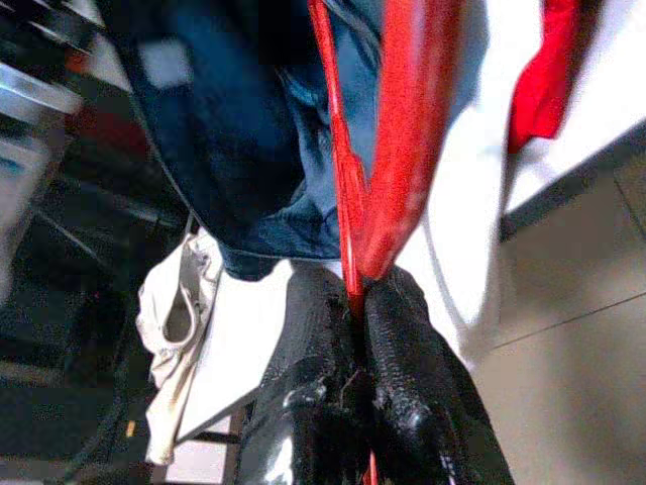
Range to pixel <542, 196> in centimetres? Leave out the unit. 16.7
Where along the depth axis is pixel <222, 171>, counting from the camera in centimetres? Leave out the unit. 23.6
Give the depth of pixel <365, 414> relative to the camera. Answer in centimetres. Leave out the unit. 6.1
Roughly how much farther back than pixel <379, 393> is pixel <206, 290> in centimetres? Leave out the unit. 67.7
Report the depth value at pixel <462, 115>. Answer in centimetres. Leave out the unit. 18.2
Checking: how far is pixel <218, 179> from my camera right now in centimetres? Leave out the unit. 23.5
Distance from pixel <206, 290> to pixel <218, 179> in centimetres? Leave out the unit. 54.0
How far is it from pixel <222, 171> over to pixel <542, 196> in centimetres? Leave out the unit. 16.6
